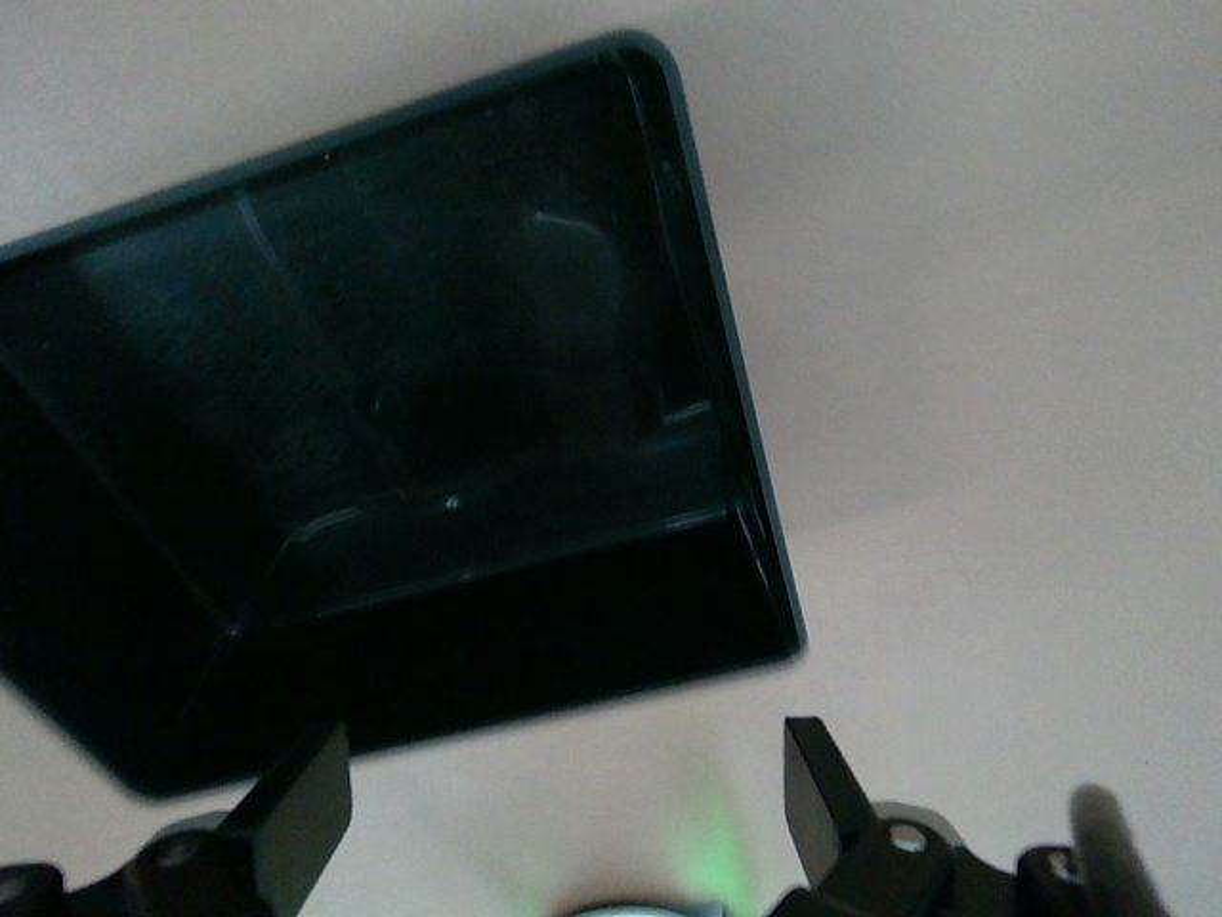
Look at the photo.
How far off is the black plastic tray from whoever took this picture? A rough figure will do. Its depth is about 350 millimeters.
